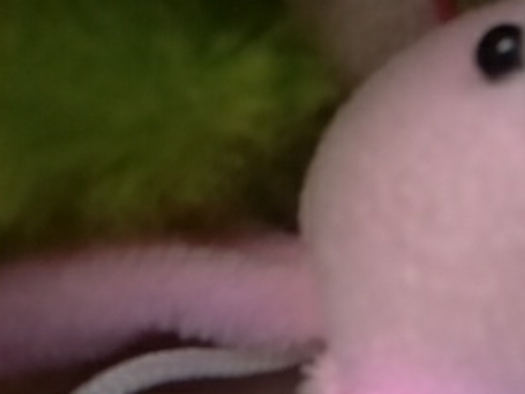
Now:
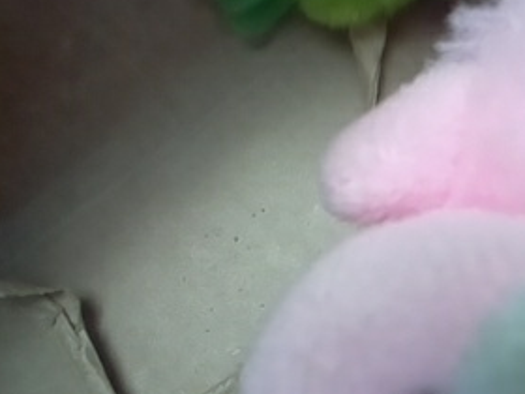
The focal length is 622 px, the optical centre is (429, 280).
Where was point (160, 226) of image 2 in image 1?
out of view
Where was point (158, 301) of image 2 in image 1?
out of view
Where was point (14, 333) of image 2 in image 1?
out of view
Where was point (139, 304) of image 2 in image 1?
out of view
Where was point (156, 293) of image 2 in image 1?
out of view
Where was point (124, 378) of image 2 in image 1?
out of view
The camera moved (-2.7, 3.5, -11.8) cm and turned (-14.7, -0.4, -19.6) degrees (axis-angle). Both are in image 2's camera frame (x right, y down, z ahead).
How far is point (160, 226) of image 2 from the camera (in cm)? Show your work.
Same point in image 1: out of view, so can't triangulate
Depth ~ 16.1 cm
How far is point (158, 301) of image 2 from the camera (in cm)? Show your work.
Same point in image 1: out of view, so can't triangulate
Depth ~ 15.8 cm
